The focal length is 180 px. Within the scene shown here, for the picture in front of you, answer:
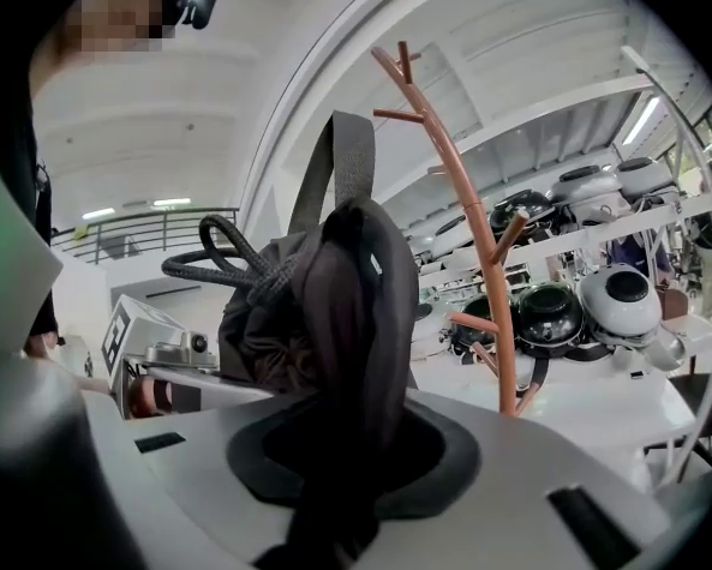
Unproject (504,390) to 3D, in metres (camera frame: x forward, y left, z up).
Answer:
(0.250, -0.279, -0.193)

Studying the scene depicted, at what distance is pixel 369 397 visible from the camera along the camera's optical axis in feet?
0.231

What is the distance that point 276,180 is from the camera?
1.485 m

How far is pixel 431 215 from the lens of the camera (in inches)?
50.41

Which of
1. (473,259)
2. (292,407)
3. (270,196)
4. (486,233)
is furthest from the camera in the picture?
(270,196)

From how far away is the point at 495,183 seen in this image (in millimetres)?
904

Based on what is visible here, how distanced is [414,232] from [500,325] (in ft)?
4.281

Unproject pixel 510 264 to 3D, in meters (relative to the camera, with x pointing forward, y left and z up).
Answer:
(0.486, -0.501, 0.073)

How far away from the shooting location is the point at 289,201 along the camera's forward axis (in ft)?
4.619

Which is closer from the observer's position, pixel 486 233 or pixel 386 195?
pixel 486 233

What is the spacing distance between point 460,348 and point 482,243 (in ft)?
2.425

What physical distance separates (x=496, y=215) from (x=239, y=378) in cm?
95.4

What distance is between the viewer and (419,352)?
0.885 metres

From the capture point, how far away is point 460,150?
21.70 inches

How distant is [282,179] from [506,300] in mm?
1779

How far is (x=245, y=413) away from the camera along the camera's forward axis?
57 mm

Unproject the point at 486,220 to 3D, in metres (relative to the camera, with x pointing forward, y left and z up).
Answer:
(0.253, -0.213, 0.108)

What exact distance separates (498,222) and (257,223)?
2.445m

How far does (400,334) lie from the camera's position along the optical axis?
0.230 ft

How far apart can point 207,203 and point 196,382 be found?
567.3 cm

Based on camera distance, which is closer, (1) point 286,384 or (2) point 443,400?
(2) point 443,400

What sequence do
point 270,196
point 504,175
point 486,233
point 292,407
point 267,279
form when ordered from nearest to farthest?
point 292,407, point 267,279, point 486,233, point 504,175, point 270,196

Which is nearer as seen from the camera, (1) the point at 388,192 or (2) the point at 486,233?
(2) the point at 486,233
